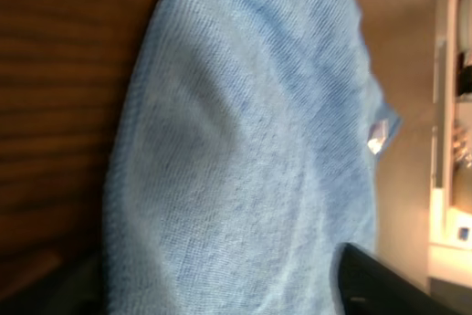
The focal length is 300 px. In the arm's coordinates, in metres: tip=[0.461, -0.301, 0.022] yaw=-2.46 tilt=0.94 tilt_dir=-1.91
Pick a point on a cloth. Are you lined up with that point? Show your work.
Cloth: pixel (240, 191)
Spot straight below the gripper: (163, 237)
Offset right in the picture ≈ 0.045 m
Offset up in the picture ≈ 0.014 m
Picture right, in the arm's axes = (cos(yaw), sin(yaw)) = (cos(-2.46), sin(-2.46)) = (-0.777, -0.630)
Picture up, in the arm's axes = (-sin(yaw), cos(yaw)) = (0.630, -0.777)
Move = offset right * picture right + offset up * picture up = 0.045 * (-0.777, -0.630) + 0.014 * (0.630, -0.777) = (-0.026, -0.039) m
New position = tip + move = (0.461, -0.301) + (-0.026, -0.039) = (0.435, -0.340) m
Distance to move = sqrt((-0.026)^2 + (-0.039)^2) = 0.047 m
Lined up (within 0.02 m)? 0.047 >= 0.02, so no
